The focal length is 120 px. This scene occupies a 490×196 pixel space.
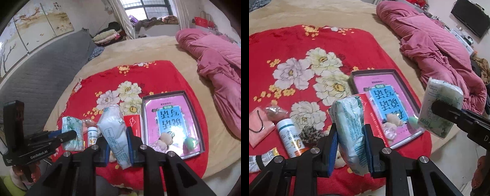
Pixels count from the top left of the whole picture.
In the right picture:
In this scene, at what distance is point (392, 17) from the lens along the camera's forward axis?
89.4cm

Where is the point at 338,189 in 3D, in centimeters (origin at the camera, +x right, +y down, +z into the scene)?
(-7.0, 23.9, 24.7)

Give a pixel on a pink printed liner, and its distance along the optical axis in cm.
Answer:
(365, 82), 48.1 cm

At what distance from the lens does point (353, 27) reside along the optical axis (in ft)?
2.483

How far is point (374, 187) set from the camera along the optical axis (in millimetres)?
306

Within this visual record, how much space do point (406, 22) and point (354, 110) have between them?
101.8cm

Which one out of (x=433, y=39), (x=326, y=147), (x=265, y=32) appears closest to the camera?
(x=326, y=147)

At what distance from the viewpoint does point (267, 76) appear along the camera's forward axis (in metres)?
0.331

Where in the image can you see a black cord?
[262, 125]

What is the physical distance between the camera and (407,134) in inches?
16.62

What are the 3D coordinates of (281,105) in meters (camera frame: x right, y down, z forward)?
(-0.267, 0.025, 0.309)

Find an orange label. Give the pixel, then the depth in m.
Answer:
(291,138), 0.240 m

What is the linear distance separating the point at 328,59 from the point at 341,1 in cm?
118.1

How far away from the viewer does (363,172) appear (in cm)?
9.8

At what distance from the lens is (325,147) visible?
8.1 centimetres

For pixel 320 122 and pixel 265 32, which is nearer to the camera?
pixel 320 122

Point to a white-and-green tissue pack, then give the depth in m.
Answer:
(441,94), 0.145 m

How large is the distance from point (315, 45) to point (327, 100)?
0.305 m

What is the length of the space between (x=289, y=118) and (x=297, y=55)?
1.000 ft

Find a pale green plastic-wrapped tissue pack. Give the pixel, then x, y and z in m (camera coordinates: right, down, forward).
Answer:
[349,130], at (-0.016, 0.028, 0.101)

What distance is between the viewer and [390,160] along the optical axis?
0.072m

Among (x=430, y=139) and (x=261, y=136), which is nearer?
(x=261, y=136)

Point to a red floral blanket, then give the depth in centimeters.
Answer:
(291,48), 43.4 centimeters
